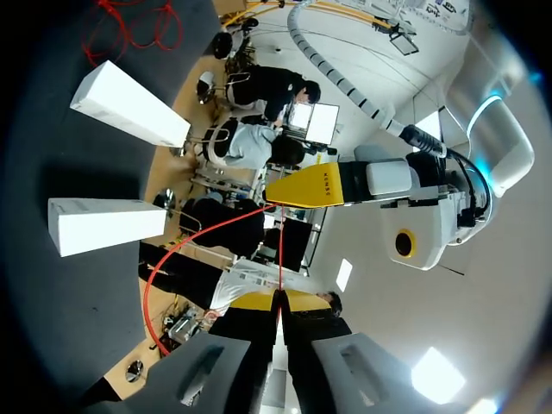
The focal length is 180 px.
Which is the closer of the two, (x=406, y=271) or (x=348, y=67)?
(x=406, y=271)

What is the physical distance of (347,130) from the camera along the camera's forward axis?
404.5 cm

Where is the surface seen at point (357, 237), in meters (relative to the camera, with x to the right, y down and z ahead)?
(1.508, 0.524, 3.333)

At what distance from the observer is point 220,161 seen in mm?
1358

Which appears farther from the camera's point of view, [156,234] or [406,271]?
[406,271]

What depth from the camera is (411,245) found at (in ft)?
0.426

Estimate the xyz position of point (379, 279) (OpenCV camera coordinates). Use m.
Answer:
(1.376, 0.945, 2.130)

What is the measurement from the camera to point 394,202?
0.154 meters

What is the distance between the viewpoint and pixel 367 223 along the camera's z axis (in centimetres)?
304.4

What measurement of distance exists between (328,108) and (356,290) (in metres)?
2.875

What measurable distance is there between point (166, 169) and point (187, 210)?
495mm

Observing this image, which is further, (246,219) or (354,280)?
(354,280)

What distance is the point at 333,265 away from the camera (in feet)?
13.835

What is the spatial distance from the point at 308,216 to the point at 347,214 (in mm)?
1748

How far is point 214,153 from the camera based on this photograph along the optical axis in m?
1.269

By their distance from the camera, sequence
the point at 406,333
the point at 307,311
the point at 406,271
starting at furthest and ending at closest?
the point at 406,271, the point at 406,333, the point at 307,311

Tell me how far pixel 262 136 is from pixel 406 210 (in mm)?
1200

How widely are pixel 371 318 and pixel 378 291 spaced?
0.403m

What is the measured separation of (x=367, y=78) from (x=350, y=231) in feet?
10.054

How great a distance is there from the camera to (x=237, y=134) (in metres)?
1.178

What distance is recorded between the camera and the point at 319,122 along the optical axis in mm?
2196

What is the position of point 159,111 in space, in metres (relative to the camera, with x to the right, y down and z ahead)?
(-0.227, -0.186, 0.247)

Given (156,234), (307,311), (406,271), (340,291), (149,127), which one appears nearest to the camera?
(307,311)
